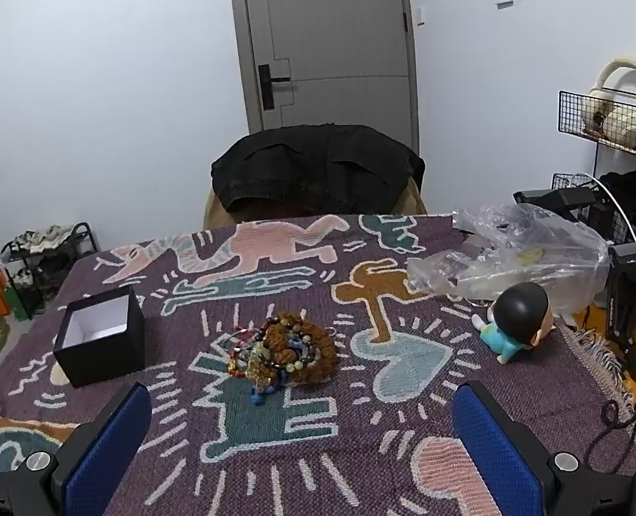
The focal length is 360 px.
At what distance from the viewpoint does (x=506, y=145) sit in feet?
3.54

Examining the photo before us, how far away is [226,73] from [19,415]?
5.550ft

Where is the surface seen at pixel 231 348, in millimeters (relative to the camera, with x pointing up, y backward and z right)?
(-106, -406, -101)

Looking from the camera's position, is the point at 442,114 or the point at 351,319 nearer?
the point at 351,319

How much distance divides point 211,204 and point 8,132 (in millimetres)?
1761

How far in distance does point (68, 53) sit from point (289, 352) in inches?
79.24

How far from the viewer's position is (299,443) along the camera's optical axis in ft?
0.92

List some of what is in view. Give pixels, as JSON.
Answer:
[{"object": "crumpled clear plastic bag", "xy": [512, 254]}, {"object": "wire basket", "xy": [620, 119]}]

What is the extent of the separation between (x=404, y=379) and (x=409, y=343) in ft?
0.19

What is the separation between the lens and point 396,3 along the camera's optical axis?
1495 mm

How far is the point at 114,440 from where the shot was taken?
7.8cm

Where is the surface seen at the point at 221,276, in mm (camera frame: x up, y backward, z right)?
(-29, -561, -153)

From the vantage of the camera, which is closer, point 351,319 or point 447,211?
point 351,319

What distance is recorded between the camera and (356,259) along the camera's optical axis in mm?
573

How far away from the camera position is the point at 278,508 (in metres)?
0.23

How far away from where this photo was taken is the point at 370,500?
232 mm

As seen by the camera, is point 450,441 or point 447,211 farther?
point 447,211

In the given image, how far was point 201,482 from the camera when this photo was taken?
0.819 ft
